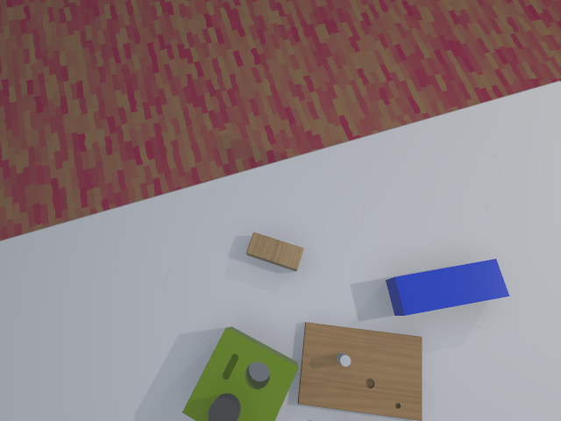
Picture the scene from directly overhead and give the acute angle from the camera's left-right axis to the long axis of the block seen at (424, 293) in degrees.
10
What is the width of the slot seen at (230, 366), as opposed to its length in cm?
0.7
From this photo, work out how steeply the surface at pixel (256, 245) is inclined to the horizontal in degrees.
0
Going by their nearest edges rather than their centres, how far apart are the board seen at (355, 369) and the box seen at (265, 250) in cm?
5.4
